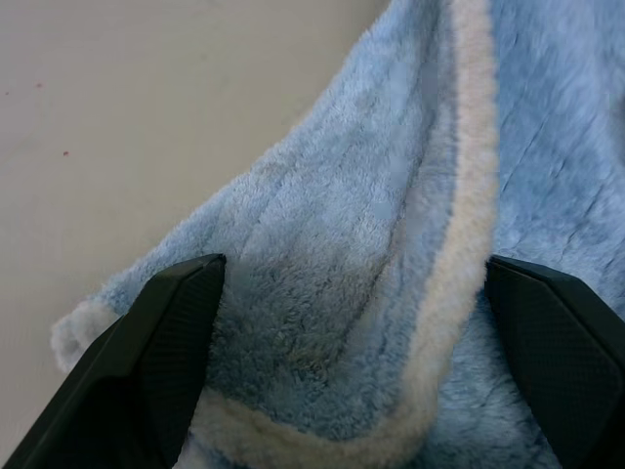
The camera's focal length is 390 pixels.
Question: How much distance separates the camera from the surface at [417, 21], in cm? Reply in plain English.
Answer: Estimated at 11.5 cm.

Question: Say which is more distant from the camera: the surface at [560, 292] or the surface at [209, 216]. Reply in plain English.
Answer: I'd go with the surface at [209, 216].

Question: Depth-wise, how much farther is the surface at [433, 144] than the surface at [572, 343], in cm? Reply in plain English.
Answer: 3.3 cm behind.

Question: please estimate depth for the surface at [315, 196]
Give it in cm. Reply in plain English.
Answer: Roughly 10.3 cm.

Question: i need the depth for the surface at [409, 163]
Give it in cm. Reply in plain English.
Answer: Depth: 10.1 cm.

Question: In three-dimensional space, how far apart are the surface at [560, 292] and the surface at [209, 216], in cm? Reply in plain English.
Answer: They're about 8.3 cm apart.

